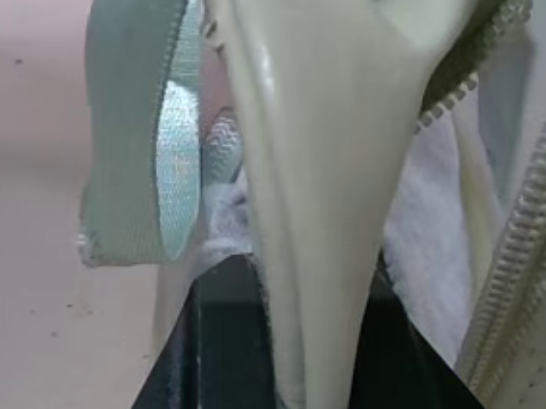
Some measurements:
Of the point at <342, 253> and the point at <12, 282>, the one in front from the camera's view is the point at <342, 253>.
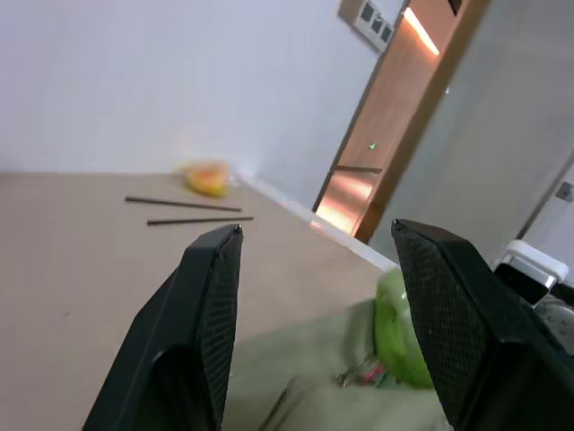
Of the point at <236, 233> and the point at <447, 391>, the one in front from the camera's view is the point at <447, 391>.
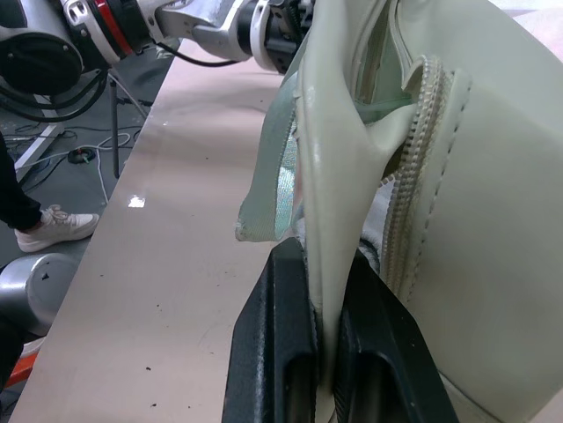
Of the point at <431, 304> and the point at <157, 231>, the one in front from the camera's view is the point at <431, 304>.
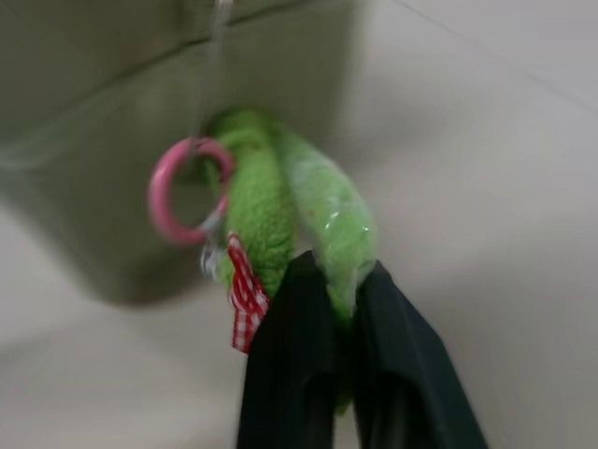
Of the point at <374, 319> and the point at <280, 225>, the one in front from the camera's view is the point at <374, 319>.
